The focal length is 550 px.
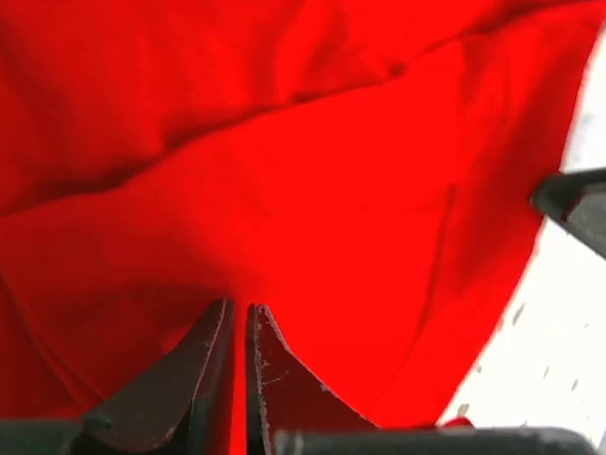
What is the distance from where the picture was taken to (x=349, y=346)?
20.2 cm

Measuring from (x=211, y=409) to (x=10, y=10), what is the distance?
3.04 inches

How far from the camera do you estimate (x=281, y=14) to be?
0.447 feet

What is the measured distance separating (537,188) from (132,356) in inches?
6.46

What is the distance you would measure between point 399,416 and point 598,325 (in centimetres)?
32.6

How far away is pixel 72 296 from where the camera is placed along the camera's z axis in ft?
0.389

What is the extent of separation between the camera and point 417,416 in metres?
0.245

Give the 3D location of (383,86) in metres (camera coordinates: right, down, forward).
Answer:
(0.024, -0.042, 0.167)

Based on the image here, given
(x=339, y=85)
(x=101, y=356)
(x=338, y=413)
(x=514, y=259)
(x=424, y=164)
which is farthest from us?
(x=514, y=259)

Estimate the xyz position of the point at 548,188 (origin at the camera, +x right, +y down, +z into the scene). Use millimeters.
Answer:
(93, -15, 213)

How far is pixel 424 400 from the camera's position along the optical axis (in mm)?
243

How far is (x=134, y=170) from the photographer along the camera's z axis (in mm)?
120

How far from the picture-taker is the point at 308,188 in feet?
0.522

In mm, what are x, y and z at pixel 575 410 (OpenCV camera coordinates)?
(260, 175, 540)

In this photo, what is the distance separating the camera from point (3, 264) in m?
0.107

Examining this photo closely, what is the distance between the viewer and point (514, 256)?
0.772 ft

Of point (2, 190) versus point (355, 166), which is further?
point (355, 166)

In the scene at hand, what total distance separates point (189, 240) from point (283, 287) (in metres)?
0.041

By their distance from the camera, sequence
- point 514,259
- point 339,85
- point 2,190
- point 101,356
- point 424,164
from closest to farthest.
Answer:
point 2,190 < point 101,356 < point 339,85 < point 424,164 < point 514,259

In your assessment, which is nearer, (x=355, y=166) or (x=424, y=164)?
(x=355, y=166)

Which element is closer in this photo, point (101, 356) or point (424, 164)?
point (101, 356)

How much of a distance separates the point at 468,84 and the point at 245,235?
10.4cm

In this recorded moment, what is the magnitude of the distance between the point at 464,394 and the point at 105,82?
285 mm
